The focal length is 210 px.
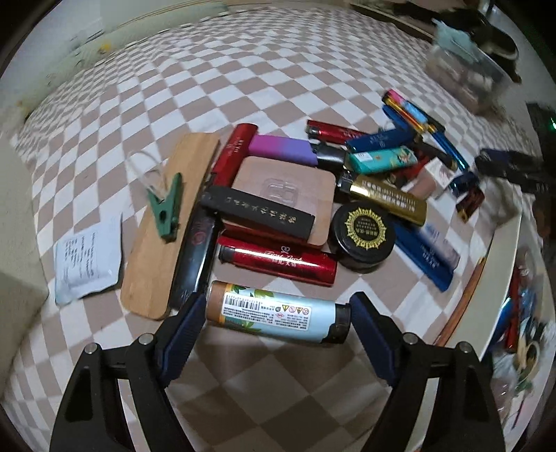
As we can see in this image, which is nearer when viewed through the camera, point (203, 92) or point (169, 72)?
point (203, 92)

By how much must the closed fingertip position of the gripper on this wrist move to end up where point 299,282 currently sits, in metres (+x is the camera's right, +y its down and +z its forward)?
(0.016, -0.006, 0.009)

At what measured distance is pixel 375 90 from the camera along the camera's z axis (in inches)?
9.85

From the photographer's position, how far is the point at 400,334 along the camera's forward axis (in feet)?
0.232

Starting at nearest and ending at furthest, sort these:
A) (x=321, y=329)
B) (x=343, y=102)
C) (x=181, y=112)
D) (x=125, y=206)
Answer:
(x=321, y=329) < (x=125, y=206) < (x=181, y=112) < (x=343, y=102)

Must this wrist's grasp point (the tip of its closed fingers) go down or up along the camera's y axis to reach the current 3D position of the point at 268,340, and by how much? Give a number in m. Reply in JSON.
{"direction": "down", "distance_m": 0.029}

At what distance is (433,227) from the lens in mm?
150

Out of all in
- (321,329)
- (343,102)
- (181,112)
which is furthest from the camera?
(343,102)

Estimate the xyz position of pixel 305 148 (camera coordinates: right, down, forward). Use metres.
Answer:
(0.024, -0.074, 0.164)

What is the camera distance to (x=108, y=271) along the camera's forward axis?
0.417 ft

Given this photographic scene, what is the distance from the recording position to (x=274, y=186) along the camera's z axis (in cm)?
15.3

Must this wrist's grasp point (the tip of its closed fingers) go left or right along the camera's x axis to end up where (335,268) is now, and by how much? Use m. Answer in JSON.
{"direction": "right", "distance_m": 0.040}

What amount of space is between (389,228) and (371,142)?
0.298 ft

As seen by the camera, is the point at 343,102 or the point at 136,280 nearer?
the point at 136,280

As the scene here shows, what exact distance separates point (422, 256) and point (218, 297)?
15.4cm

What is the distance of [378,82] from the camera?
0.266m

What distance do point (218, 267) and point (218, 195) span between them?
4.8cm

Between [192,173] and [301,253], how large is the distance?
109 mm

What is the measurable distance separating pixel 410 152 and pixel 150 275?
0.843 feet

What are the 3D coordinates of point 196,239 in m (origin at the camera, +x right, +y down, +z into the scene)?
(-0.054, 0.000, 0.139)

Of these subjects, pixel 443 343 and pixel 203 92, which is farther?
pixel 203 92

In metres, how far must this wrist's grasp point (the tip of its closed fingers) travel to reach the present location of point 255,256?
0.028

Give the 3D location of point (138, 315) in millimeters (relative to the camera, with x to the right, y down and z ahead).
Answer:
(-99, 55, 123)

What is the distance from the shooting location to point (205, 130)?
19.0cm

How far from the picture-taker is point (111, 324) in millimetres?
117

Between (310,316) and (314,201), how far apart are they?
0.080 meters

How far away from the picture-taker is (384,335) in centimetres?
7.2
